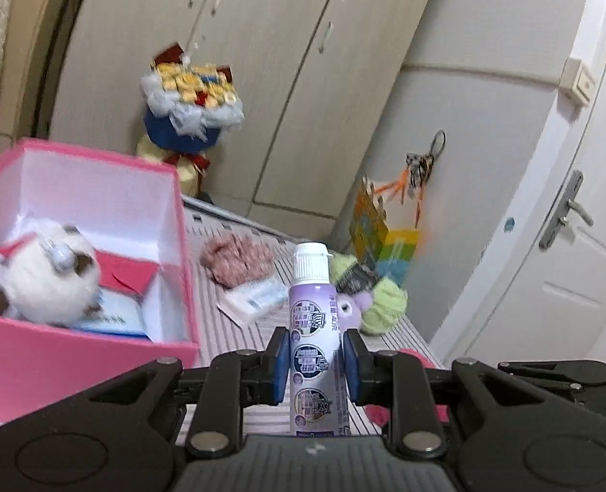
Find the distance between the surface at (332,173) and the camera. I need it in m. Answer in a sentence.
It's 1.291m away.
From the camera, how far is the surface at (35,313) (m)? Tell me briefly.
Close to 0.211m.
If I'm looking through this camera, how far away is the surface at (152,255) (m)? Tell me briefly.
Approximately 0.429m.
